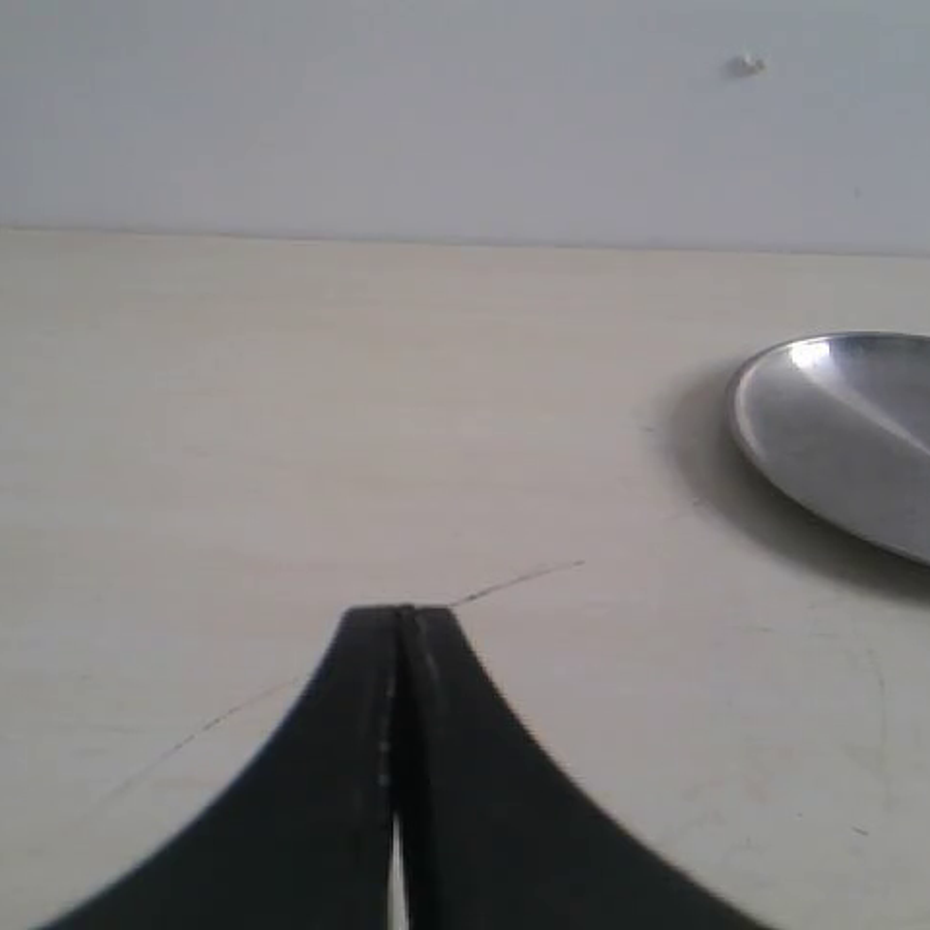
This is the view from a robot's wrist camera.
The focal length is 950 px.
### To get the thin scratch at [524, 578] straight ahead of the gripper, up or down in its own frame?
down

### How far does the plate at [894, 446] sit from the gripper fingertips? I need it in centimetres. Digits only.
42.1

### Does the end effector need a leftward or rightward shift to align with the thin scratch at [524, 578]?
right

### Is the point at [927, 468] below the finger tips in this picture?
no

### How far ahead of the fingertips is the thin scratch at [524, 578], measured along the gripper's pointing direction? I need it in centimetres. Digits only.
24.4

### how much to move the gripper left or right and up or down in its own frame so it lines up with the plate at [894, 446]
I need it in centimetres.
right: 23.9, then down: 10.3

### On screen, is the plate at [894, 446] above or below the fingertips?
above

